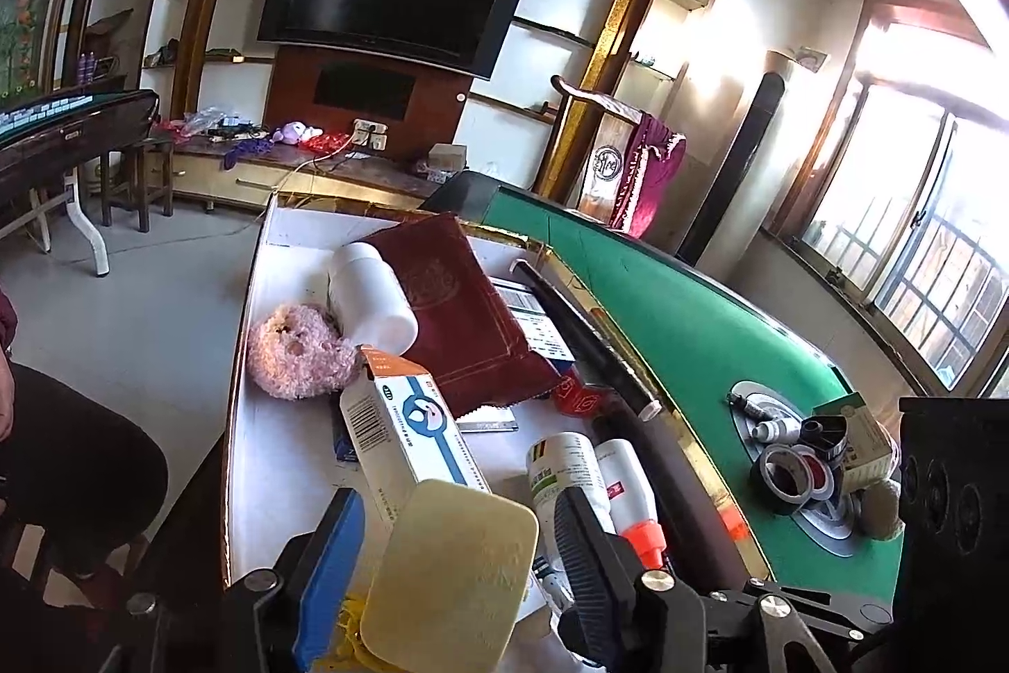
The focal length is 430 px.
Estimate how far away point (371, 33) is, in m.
1.426
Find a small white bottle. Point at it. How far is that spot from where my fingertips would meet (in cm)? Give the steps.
Where the fingertips would meet: at (455, 503), depth ≈ 13.1 cm
Small white bottle: at (370, 308), depth ≈ 17.5 cm
Forward = object depth - fingertip depth = 17.5 - 13.1 = 4.4 cm
Right of the fingertips ≈ -3.6 cm
Down from the fingertips ≈ -7.0 cm
Distance = √(forward² + right² + down²) = √(4.4² + (-3.6)² + (-7.0)²) = 9.0 cm
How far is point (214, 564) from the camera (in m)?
0.125
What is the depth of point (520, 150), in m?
1.862
